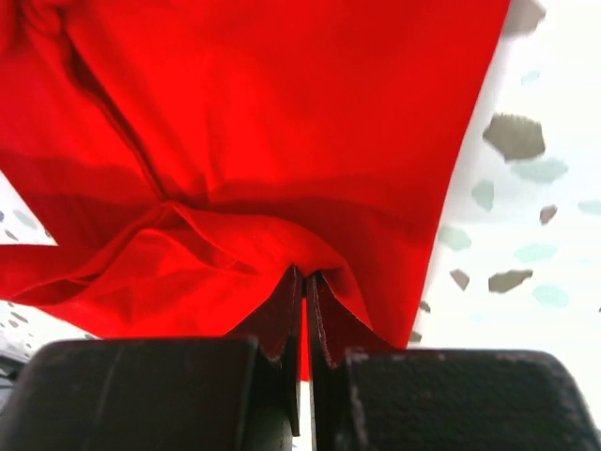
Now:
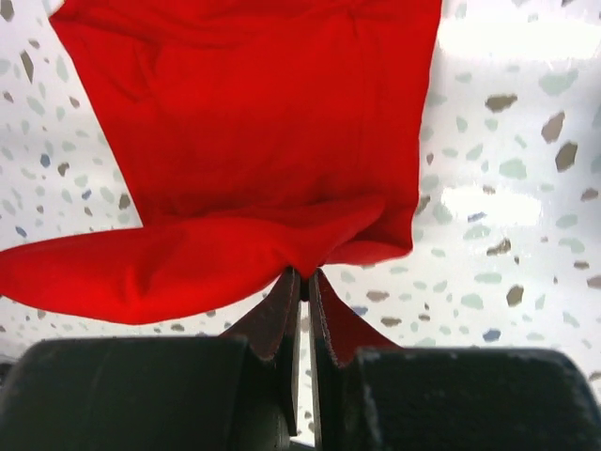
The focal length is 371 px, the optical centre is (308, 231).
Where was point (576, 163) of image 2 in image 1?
out of view
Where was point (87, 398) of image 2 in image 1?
on the gripper
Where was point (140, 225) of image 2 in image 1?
hidden
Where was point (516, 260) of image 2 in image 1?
out of view
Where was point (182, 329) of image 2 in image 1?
hidden
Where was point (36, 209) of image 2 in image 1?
out of view
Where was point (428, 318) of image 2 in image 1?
hidden
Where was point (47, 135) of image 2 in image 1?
out of view
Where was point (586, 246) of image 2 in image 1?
out of view
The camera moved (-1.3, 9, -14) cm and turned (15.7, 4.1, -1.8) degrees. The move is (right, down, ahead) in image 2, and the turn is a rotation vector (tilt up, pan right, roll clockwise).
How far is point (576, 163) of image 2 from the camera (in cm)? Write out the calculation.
In image 1: out of view, so can't triangulate
Depth by eye ≈ 25.7 cm
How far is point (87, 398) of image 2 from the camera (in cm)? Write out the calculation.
In image 1: it moves with the camera, so can't triangulate
Depth by eye ≈ 3.1 cm
